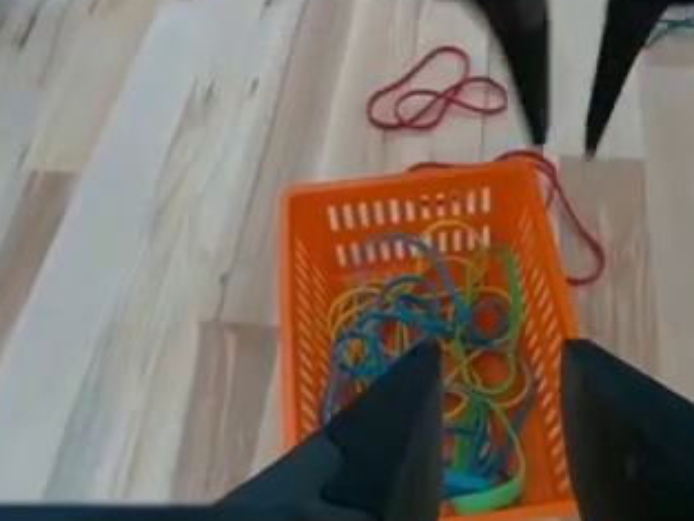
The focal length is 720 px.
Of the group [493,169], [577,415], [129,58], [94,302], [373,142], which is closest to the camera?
[577,415]

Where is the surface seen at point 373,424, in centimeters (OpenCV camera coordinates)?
(0.3, 1.8, 7.8)

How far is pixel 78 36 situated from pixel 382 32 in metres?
0.197

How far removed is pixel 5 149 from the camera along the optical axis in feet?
1.441

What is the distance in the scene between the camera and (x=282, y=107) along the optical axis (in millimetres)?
430

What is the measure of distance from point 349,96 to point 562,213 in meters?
0.147

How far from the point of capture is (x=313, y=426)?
29.7 cm

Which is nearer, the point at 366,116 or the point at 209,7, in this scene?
the point at 366,116

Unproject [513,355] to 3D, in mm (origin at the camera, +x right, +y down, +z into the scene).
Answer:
(75, 43, 319)

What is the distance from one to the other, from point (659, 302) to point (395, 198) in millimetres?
137

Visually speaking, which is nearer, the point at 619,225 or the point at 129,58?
the point at 619,225

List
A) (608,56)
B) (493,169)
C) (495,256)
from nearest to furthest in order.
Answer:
(608,56) < (493,169) < (495,256)

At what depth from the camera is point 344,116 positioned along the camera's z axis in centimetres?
42.0

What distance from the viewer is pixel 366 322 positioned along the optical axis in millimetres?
332

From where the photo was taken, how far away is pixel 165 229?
0.393 meters

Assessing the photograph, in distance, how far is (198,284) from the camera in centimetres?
37.2

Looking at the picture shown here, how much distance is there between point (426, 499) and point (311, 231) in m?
0.258

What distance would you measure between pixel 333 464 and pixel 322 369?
0.820 ft

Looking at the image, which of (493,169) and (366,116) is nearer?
(493,169)

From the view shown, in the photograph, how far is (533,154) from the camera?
1.268 ft

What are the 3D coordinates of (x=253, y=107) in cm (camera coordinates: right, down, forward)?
(-5.3, -9.0, 43.3)

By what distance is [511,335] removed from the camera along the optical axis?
1.068 ft

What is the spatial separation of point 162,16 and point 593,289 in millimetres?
330
